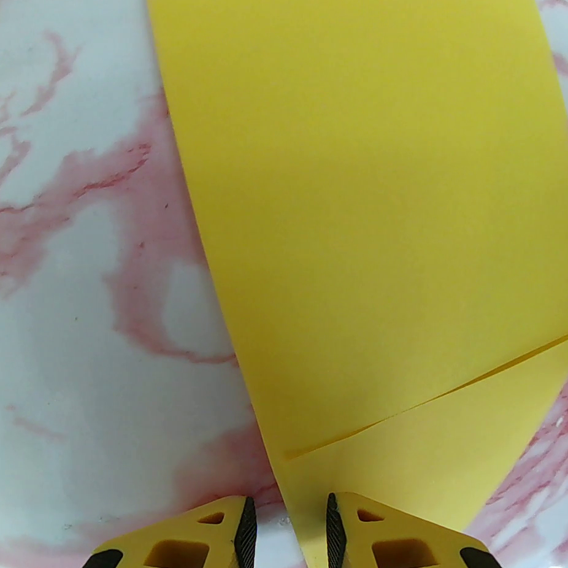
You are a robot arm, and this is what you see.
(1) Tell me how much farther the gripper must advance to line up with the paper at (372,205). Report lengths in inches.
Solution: 0.8
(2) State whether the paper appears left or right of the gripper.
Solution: right
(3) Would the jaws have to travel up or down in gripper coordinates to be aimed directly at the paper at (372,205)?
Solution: up
